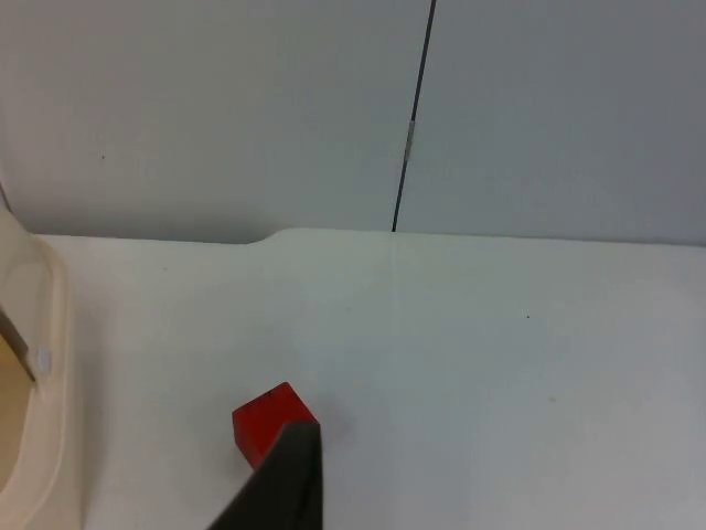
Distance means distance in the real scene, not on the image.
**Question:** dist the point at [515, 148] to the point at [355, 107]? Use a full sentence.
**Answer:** The actual distance between the point at [515, 148] and the point at [355, 107] is close to 16.1 centimetres.

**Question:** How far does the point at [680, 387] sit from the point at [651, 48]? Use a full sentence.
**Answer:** The 3D distance between the point at [651, 48] and the point at [680, 387] comes to 30.1 centimetres.

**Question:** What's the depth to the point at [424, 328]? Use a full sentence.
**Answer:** Along the camera's viewing axis, the point at [424, 328] is 64.6 centimetres out.

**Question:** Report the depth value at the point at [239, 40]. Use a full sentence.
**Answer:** In this image, the depth of the point at [239, 40] is roughly 56.1 centimetres.

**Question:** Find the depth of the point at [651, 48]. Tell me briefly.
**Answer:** The depth of the point at [651, 48] is 56.8 centimetres.

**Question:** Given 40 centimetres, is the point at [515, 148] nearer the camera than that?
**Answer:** no

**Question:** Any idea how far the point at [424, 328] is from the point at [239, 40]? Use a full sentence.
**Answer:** The segment joining the point at [424, 328] and the point at [239, 40] has a length of 30.6 centimetres.

